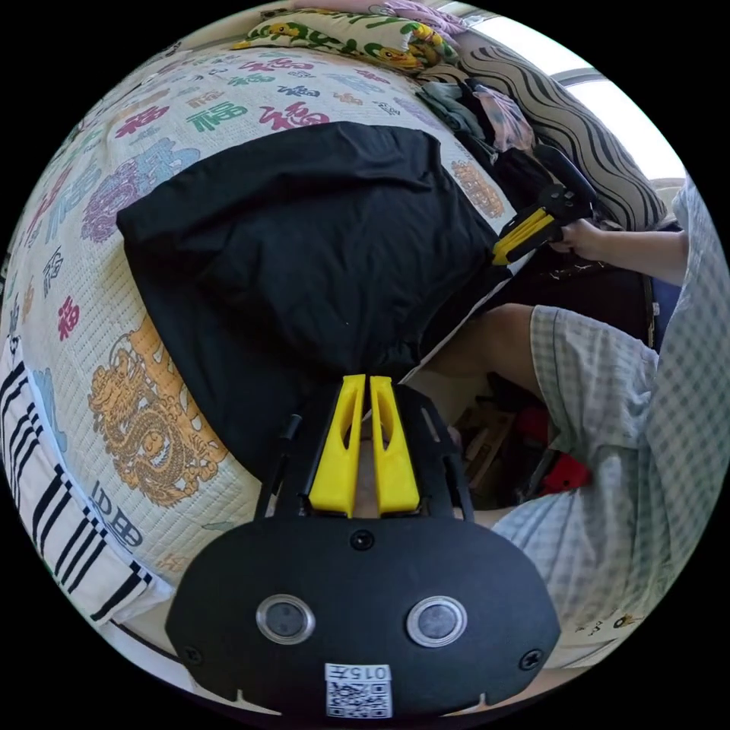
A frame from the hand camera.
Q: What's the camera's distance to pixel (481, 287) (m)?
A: 0.319 m.
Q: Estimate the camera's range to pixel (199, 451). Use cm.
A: 15.6 cm.
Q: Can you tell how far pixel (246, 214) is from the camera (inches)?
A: 6.0 in.
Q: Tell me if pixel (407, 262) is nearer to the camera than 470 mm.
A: Yes.
